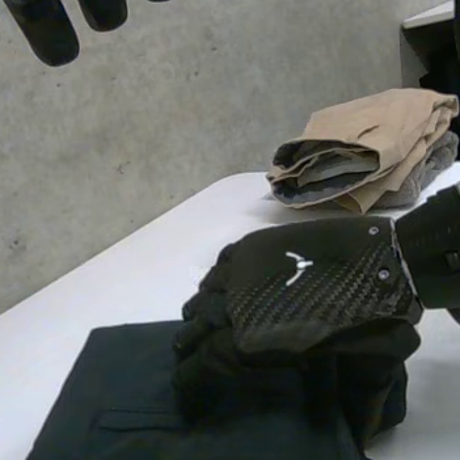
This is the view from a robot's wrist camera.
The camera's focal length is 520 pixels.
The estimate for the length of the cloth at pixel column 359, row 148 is 0.24 m.
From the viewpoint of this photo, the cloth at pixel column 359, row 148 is 0.58 m away.
